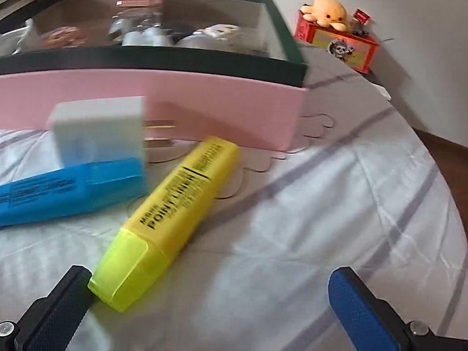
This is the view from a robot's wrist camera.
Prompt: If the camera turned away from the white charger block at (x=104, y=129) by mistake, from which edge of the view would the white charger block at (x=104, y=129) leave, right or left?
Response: Left.

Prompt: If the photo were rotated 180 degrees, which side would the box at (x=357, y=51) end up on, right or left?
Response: Left.

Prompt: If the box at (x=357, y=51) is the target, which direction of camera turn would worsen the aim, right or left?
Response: Left.

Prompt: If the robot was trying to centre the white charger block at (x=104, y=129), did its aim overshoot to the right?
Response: Yes.

